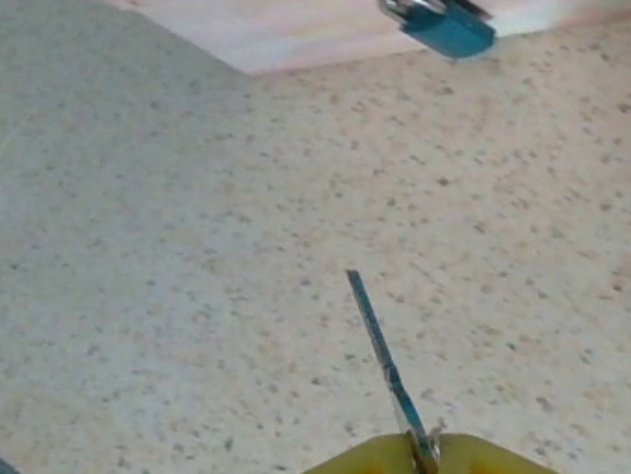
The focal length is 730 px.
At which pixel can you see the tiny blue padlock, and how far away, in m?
(451, 26), 0.241 m

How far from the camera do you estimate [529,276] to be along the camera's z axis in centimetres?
24.2

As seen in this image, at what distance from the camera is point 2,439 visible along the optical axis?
1.292ft

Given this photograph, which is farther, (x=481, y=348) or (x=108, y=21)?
(x=108, y=21)

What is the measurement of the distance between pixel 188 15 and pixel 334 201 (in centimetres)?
9.2

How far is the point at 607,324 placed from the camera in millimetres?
223

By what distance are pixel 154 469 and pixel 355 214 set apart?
0.463 ft

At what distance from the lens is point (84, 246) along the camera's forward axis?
1.278ft

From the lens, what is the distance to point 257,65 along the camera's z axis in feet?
1.076

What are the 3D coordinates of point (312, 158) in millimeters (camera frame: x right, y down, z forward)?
(-1, -33, 311)

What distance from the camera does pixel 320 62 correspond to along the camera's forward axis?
1.035ft

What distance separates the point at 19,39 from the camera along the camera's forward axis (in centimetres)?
47.7

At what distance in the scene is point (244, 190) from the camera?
0.331 meters

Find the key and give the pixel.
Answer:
(383,346)

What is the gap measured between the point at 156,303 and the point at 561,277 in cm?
19.1

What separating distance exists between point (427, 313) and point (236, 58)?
0.470 feet

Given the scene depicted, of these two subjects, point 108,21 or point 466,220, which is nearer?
point 466,220

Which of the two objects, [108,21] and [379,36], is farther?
[108,21]

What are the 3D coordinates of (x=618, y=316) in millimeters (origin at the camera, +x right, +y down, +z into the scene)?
(96, 25, 221)
